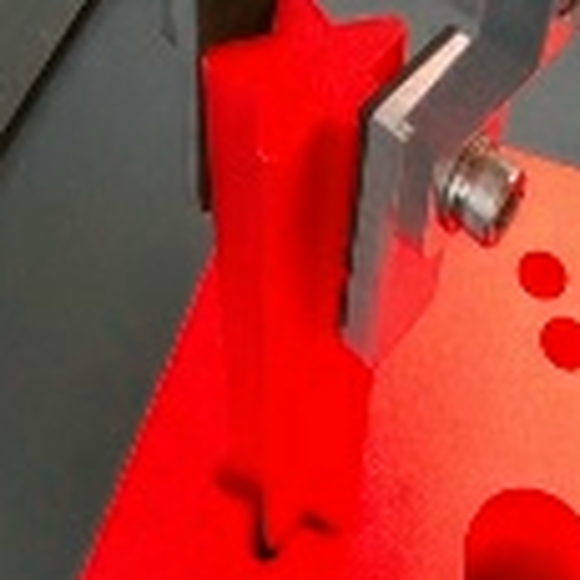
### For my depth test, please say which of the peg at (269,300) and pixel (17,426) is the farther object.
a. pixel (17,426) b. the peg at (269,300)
a. pixel (17,426)

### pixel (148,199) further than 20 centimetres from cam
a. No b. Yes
b. Yes

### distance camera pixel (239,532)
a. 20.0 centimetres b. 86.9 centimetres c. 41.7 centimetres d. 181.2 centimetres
a. 20.0 centimetres

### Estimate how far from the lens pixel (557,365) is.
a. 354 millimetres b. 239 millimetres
b. 239 millimetres

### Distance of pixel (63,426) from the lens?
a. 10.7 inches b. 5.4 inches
a. 10.7 inches

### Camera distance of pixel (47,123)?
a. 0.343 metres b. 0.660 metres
a. 0.343 metres

